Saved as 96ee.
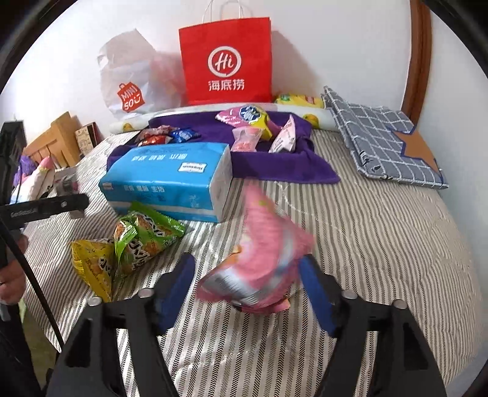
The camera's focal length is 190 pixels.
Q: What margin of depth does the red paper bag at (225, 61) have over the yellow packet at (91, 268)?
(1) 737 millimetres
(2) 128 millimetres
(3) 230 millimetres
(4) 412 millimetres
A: (3) 230 millimetres
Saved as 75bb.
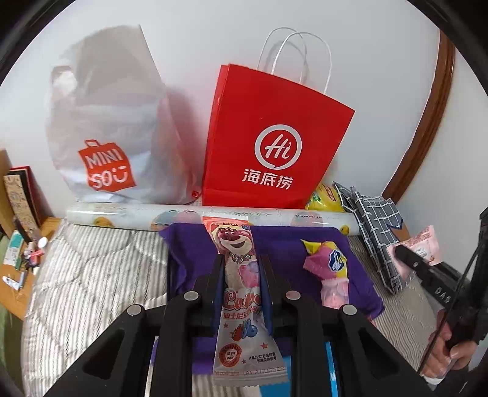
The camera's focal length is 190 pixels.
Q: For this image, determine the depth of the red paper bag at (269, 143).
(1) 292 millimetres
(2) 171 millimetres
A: (1) 292 millimetres
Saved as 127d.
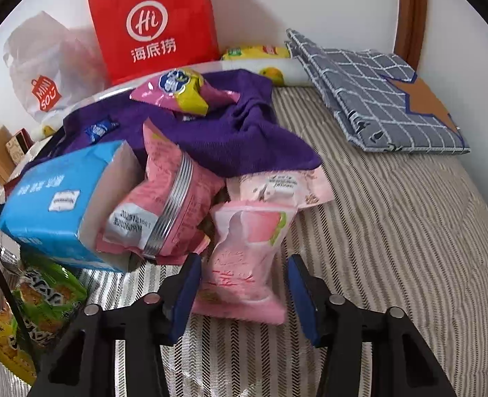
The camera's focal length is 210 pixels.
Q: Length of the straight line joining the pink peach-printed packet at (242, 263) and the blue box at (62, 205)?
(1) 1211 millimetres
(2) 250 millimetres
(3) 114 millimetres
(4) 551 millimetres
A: (3) 114 millimetres
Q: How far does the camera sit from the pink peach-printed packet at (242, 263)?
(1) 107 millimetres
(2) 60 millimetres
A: (1) 107 millimetres
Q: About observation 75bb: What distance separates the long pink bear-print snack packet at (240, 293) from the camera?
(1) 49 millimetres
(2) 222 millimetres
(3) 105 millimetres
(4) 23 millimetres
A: (3) 105 millimetres
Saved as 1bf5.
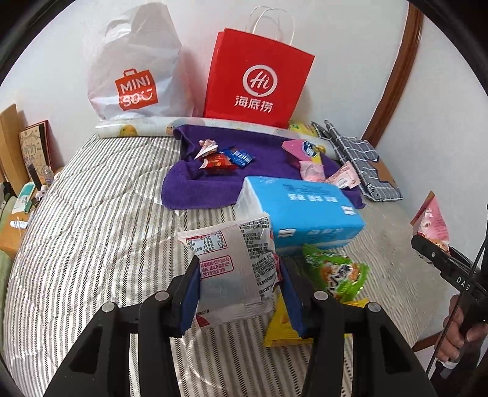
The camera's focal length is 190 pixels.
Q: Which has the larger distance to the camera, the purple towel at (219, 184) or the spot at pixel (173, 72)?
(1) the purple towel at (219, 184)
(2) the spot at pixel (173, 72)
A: (2) the spot at pixel (173, 72)
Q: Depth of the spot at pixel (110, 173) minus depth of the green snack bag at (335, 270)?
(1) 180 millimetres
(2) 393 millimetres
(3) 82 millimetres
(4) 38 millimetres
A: (3) 82 millimetres
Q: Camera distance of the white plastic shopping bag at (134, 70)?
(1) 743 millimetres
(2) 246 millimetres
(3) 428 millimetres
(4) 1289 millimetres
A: (2) 246 millimetres
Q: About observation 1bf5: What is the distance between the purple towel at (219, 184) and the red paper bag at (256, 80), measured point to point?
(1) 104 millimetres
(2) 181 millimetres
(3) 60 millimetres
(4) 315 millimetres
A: (4) 315 millimetres
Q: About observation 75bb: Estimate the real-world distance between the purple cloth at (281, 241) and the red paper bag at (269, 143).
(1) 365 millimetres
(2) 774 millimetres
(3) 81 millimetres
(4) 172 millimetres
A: (4) 172 millimetres
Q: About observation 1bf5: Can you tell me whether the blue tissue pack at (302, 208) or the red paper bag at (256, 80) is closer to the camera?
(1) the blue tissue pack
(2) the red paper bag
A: (1) the blue tissue pack
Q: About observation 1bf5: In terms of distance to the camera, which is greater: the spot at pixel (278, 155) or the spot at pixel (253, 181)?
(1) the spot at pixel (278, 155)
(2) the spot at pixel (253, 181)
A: (1) the spot at pixel (278, 155)
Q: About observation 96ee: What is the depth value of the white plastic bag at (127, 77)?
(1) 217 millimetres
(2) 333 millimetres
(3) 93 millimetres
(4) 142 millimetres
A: (2) 333 millimetres
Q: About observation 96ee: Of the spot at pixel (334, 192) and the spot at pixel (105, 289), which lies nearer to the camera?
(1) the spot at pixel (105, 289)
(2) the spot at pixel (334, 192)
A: (1) the spot at pixel (105, 289)
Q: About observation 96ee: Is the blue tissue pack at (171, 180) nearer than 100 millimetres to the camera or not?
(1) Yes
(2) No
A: (2) No
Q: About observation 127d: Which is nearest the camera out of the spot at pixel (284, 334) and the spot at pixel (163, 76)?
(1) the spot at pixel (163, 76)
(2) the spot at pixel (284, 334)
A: (2) the spot at pixel (284, 334)
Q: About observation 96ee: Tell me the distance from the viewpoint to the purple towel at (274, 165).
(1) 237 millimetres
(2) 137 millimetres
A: (1) 237 millimetres
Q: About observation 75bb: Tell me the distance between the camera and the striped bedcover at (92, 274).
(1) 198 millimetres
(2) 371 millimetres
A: (1) 198 millimetres
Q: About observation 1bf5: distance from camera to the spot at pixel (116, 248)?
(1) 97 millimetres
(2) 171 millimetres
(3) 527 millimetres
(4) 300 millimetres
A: (2) 171 millimetres
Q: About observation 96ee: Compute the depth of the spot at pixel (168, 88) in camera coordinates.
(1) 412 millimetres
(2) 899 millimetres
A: (1) 412 millimetres
